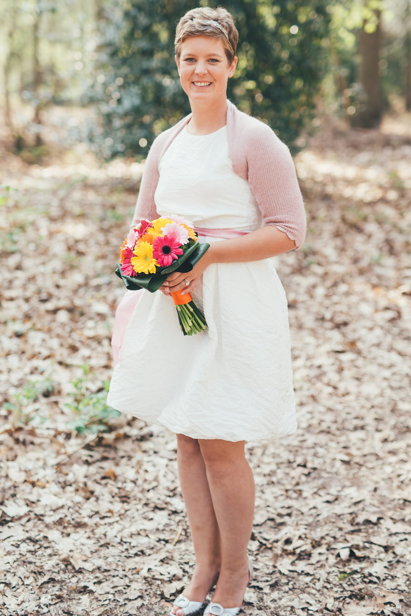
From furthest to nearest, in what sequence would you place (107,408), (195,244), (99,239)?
(99,239) → (107,408) → (195,244)

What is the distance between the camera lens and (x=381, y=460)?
360 cm

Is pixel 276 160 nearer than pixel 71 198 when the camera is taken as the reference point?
Yes

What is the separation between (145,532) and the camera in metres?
3.05

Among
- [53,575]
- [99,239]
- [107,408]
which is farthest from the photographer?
[99,239]

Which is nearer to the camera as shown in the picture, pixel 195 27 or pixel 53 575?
pixel 195 27

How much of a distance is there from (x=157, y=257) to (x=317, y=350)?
3168mm

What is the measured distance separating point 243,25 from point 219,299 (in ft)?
21.9

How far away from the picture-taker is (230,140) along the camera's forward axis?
2.07 meters

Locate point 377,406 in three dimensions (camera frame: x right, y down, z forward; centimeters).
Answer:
(130, 74, 416)

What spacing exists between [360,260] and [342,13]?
4182 mm

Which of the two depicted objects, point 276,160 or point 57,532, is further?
point 57,532

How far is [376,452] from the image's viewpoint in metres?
3.68

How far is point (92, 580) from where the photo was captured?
2.69 metres

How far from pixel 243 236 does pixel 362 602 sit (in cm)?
180

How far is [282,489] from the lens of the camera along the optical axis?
3.39 m

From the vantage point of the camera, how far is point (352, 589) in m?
2.65

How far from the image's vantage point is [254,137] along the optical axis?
2032 mm

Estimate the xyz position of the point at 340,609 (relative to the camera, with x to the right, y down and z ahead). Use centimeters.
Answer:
(62, 138, 255)

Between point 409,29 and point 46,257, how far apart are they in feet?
46.0

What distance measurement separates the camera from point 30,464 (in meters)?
3.39

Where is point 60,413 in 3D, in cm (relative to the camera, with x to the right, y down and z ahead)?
(-101, 74, 383)

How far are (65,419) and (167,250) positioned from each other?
7.18 feet
